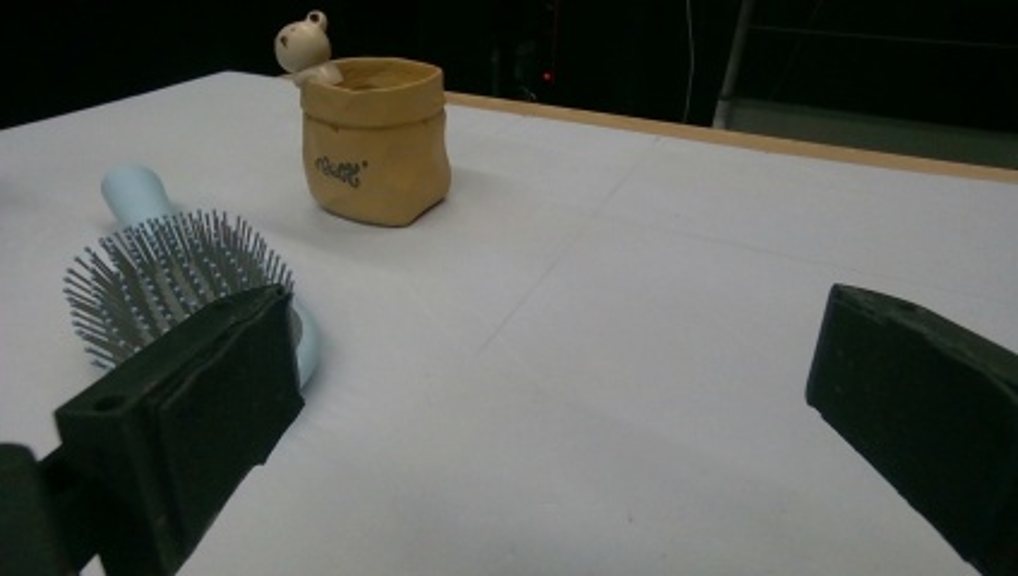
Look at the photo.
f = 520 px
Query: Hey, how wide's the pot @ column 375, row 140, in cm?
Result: about 7.8 cm
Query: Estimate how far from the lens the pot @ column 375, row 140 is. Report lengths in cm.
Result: about 26.5 cm
